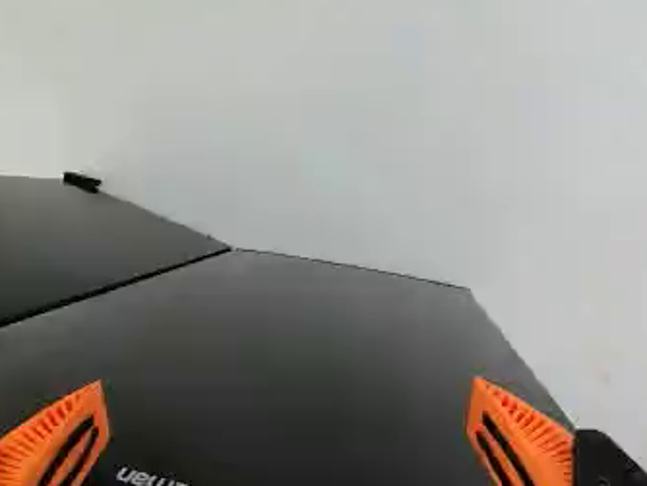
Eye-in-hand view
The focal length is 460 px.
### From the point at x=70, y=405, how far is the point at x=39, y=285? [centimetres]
approximately 36.9 centimeters

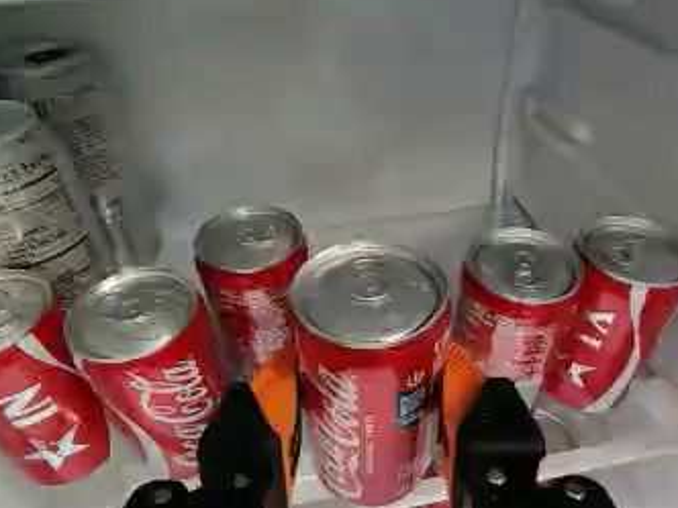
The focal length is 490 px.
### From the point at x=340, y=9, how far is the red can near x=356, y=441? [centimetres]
approximately 30.9 centimeters

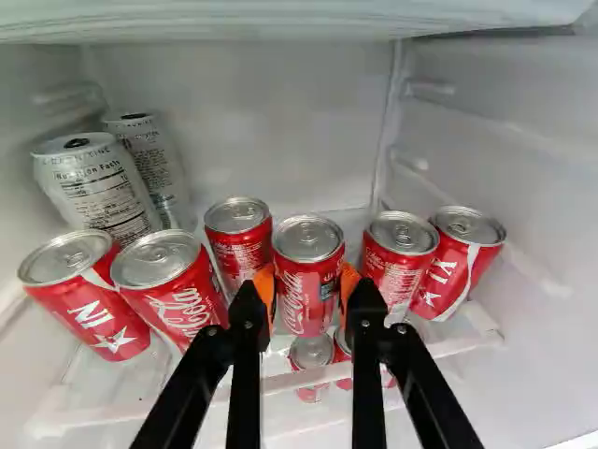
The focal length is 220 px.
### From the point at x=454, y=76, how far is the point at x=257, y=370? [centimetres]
approximately 30.9 centimeters

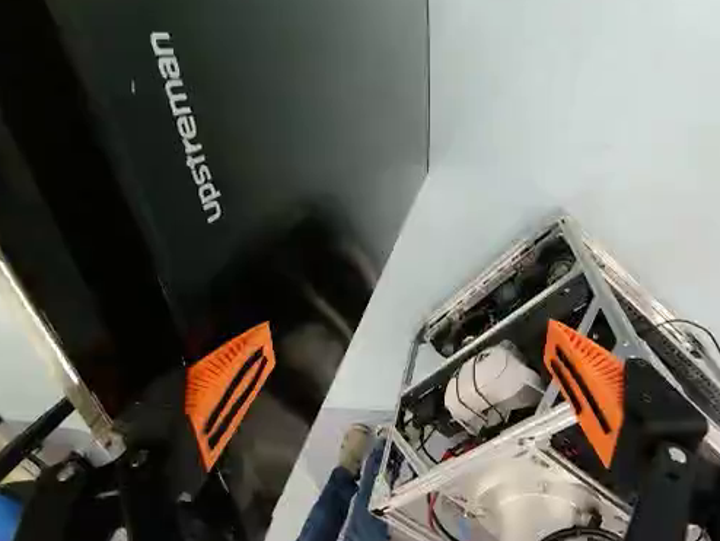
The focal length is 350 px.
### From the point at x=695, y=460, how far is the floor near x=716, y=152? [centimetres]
approximately 89.9 centimeters

